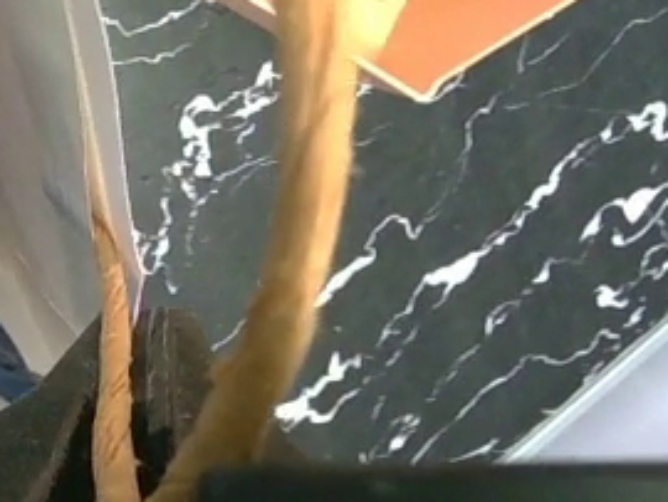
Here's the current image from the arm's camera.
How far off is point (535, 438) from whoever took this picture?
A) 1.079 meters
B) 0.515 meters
B
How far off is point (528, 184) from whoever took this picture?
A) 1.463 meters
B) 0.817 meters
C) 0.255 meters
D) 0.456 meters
D
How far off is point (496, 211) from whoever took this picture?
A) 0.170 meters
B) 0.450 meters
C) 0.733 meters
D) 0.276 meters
B
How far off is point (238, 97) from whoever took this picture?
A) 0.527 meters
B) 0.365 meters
B
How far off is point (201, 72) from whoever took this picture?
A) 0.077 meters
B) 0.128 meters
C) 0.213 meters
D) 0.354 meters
D
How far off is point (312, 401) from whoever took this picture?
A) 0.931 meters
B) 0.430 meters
B
